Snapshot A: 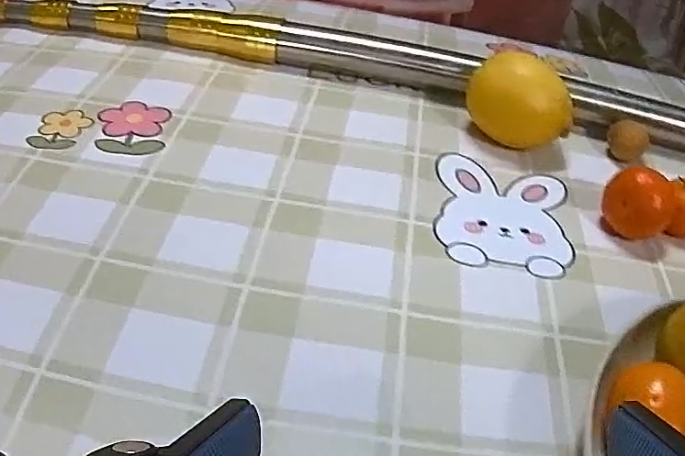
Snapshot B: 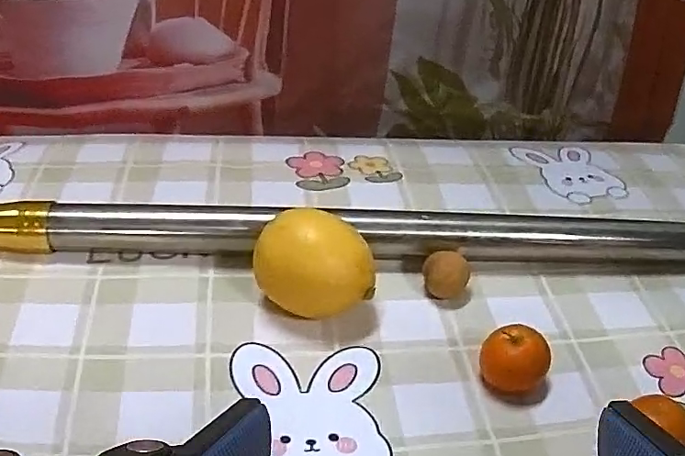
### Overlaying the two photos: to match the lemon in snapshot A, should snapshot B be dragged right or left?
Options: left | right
right

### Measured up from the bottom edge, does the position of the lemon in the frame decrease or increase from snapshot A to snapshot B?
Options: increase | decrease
decrease

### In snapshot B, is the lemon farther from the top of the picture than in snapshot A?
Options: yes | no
yes

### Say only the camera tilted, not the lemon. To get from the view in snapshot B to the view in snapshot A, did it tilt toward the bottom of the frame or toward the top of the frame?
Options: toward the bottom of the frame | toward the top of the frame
toward the bottom of the frame

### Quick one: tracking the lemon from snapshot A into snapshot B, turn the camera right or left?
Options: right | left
left

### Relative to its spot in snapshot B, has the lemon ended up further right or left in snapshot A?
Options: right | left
right

